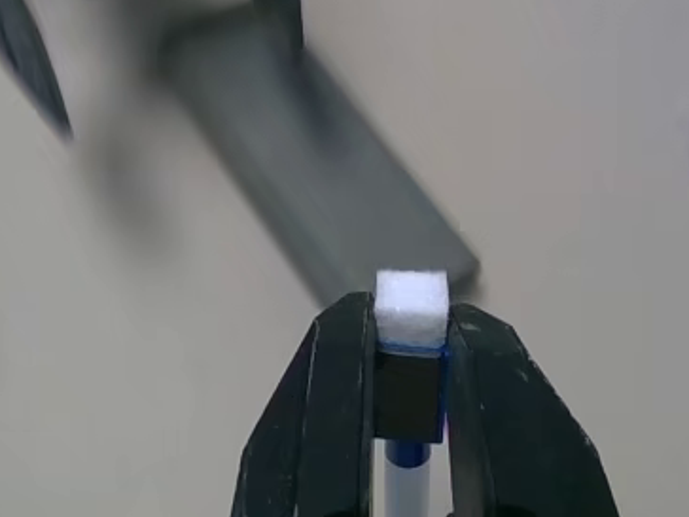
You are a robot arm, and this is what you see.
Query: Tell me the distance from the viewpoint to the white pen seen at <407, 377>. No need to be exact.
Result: 12 centimeters
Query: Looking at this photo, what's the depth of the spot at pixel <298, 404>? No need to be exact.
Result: 10 centimeters
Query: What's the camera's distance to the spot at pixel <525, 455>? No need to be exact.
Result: 9 centimeters
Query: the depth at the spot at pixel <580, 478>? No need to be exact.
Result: 8 centimeters
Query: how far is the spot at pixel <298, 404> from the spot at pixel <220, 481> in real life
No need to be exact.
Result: 17 centimeters
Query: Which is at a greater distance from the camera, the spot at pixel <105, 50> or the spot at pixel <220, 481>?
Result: the spot at pixel <105, 50>
